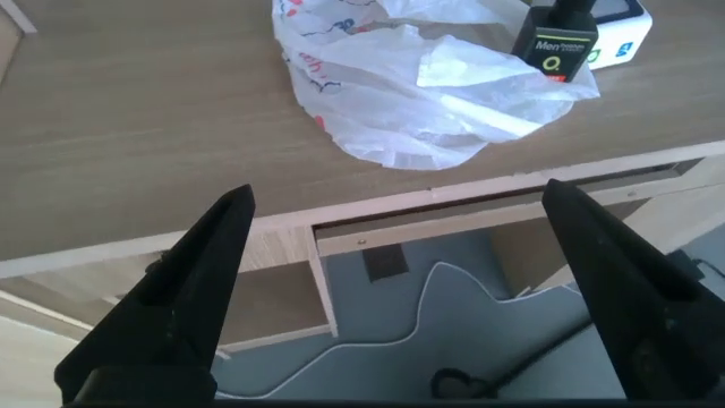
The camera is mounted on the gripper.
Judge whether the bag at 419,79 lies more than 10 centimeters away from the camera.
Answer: yes
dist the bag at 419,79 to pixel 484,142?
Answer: 10.0 centimeters
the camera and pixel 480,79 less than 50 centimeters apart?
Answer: yes
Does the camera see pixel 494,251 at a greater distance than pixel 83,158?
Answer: yes
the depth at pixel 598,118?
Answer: 40.8 centimeters
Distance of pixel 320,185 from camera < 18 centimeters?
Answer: no
